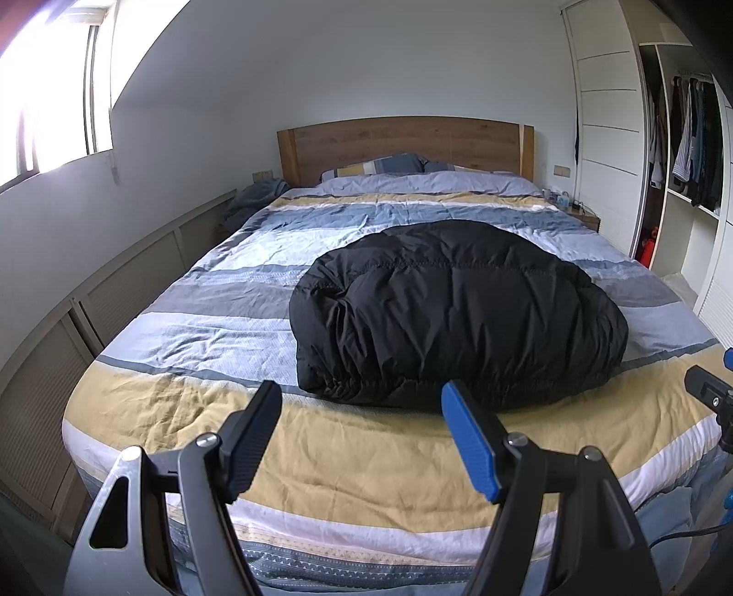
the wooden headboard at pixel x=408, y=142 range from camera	1645 millimetres
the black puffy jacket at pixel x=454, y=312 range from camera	321 millimetres
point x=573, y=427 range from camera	283 millimetres
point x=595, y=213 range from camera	1475 millimetres
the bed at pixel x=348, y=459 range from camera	306 millimetres
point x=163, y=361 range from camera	457 millimetres
